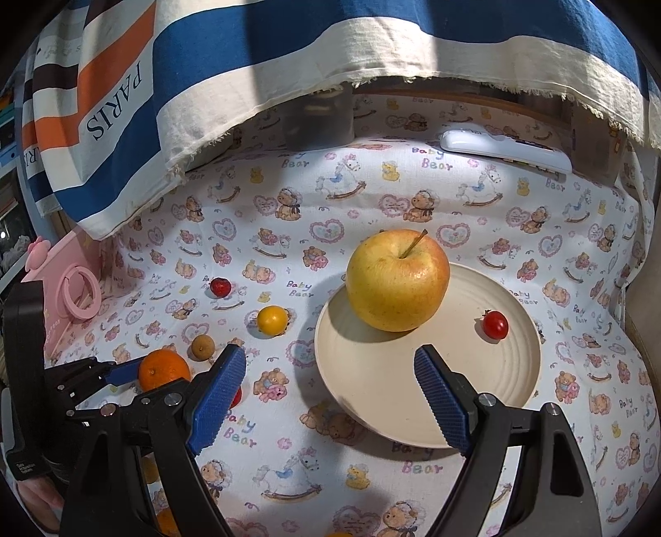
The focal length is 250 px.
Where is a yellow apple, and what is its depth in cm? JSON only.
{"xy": [393, 293], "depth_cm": 17.6}
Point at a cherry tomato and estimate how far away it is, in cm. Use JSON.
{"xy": [494, 323], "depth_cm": 18.8}
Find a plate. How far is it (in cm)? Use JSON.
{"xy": [366, 364], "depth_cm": 19.6}
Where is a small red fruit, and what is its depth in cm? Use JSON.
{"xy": [221, 288], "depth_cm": 28.1}
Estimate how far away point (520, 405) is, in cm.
12.2
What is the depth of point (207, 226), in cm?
29.4
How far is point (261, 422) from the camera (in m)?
0.166
